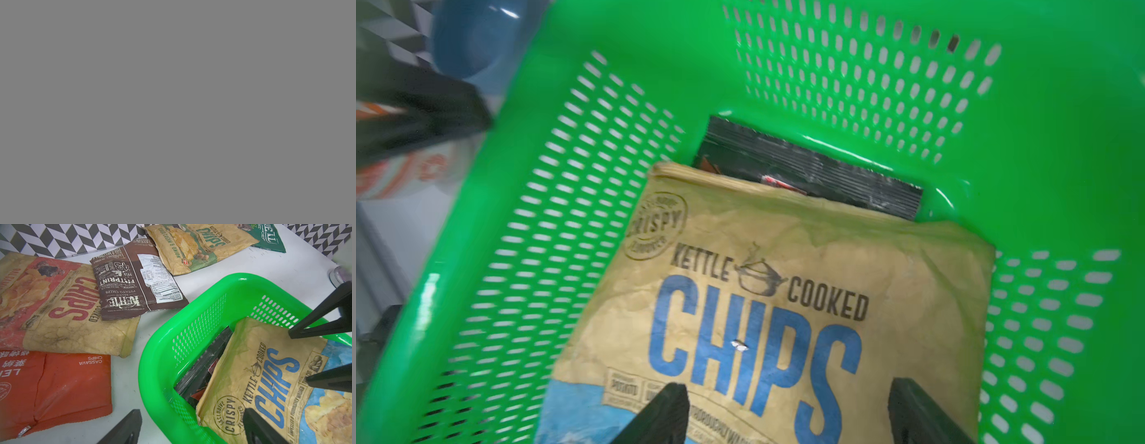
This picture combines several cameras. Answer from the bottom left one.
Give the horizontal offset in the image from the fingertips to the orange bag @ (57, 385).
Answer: left by 0.179 m
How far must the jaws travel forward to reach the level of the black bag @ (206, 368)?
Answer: 0.118 m
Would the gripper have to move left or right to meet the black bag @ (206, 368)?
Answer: right
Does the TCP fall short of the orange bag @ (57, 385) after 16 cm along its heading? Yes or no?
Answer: no
